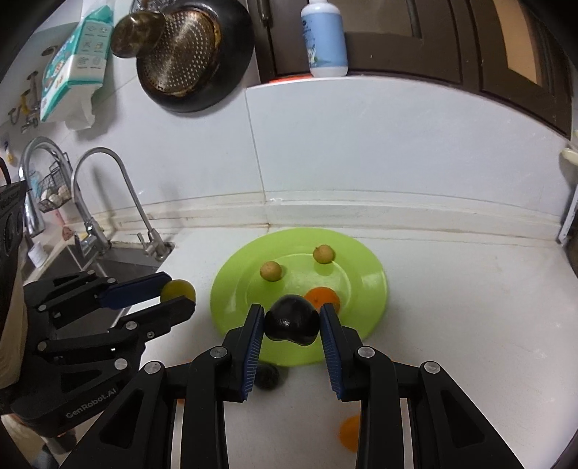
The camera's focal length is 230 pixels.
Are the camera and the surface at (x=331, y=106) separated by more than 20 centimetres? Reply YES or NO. YES
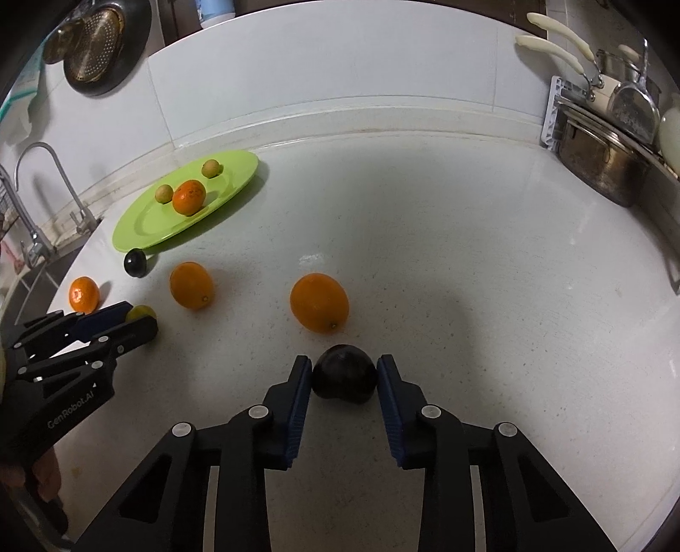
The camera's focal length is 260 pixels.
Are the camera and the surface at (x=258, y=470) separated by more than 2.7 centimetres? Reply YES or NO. YES
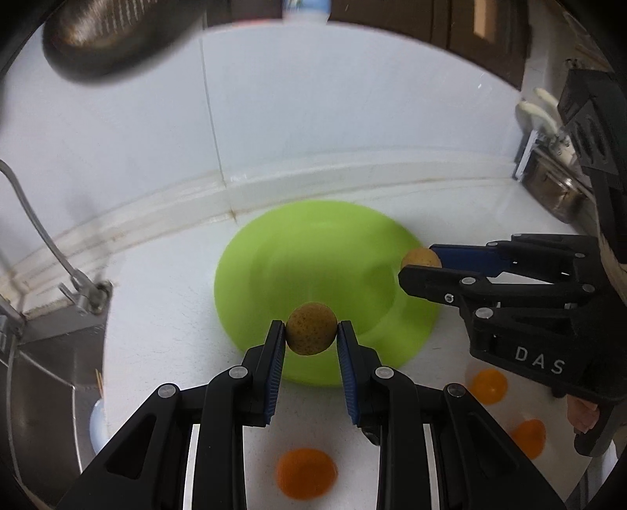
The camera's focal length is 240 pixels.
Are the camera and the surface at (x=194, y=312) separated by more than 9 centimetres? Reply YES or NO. YES
